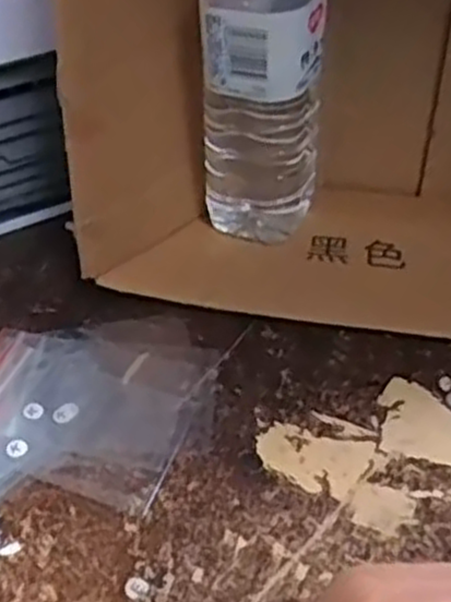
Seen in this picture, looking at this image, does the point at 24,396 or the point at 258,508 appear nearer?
the point at 258,508

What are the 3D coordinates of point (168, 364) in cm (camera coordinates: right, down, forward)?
(-3.1, 3.5, 43.0)

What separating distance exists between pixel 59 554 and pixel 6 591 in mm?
27

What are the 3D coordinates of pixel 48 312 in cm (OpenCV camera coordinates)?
(-10.4, 0.7, 45.8)

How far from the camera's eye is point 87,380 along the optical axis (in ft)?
1.37

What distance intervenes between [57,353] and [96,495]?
0.304ft

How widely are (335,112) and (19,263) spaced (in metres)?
0.22

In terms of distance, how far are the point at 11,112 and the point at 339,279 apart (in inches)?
8.79

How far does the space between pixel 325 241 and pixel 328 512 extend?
0.596 ft

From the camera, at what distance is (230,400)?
0.41 m

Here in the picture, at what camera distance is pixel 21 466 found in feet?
1.24

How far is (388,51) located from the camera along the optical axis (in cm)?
46.6

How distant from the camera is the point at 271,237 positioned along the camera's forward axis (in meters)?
0.50

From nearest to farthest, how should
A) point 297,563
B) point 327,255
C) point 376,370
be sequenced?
point 297,563 → point 376,370 → point 327,255

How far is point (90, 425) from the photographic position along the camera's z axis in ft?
1.31

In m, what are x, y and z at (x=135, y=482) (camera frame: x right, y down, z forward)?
(-0.043, 0.086, 0.376)

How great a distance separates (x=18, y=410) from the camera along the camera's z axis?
401 millimetres

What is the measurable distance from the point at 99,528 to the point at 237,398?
0.10 metres

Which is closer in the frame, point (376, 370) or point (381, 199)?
point (376, 370)

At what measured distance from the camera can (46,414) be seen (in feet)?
1.31

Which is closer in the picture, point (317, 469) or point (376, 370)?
point (317, 469)

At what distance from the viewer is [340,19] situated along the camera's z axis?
455 millimetres

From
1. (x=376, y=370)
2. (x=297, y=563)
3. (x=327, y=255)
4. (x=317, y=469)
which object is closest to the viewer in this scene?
(x=297, y=563)
